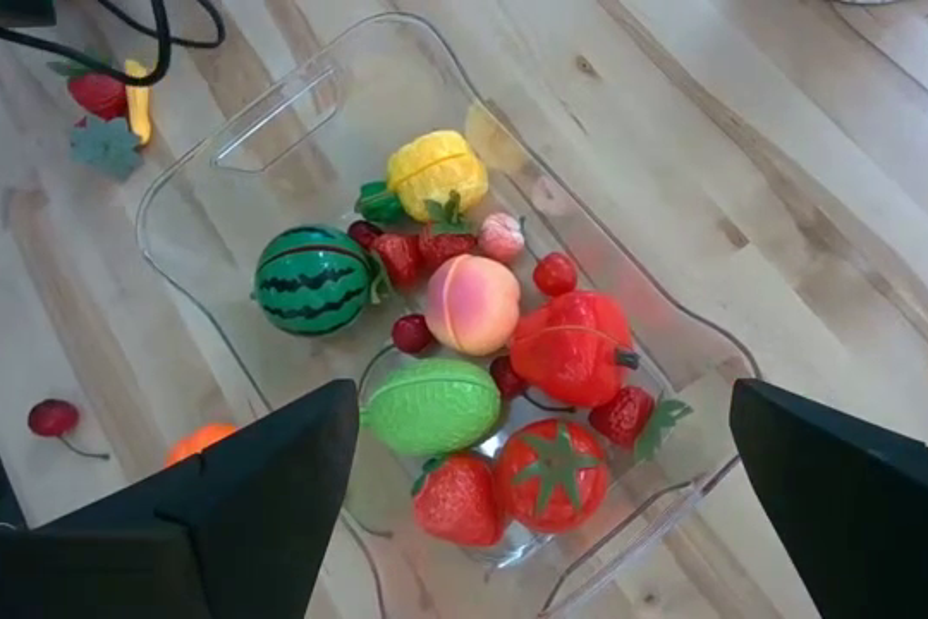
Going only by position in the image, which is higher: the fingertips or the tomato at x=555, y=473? the fingertips
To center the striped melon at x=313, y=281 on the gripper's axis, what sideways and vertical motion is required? left: 11.3 cm, down: 3.4 cm
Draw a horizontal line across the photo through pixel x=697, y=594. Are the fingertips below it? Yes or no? no
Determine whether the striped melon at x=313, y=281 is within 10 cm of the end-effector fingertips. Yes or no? no
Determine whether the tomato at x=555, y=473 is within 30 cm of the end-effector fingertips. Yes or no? yes
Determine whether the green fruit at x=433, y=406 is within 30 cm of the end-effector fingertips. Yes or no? yes
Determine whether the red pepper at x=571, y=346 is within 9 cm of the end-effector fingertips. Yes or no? no
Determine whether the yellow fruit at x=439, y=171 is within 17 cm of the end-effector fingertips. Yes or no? no
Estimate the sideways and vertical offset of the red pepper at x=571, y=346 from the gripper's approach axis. right: 1.9 cm, down: 5.6 cm
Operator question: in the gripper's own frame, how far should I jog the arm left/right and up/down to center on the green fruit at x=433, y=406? left: 4.8 cm, down: 8.7 cm
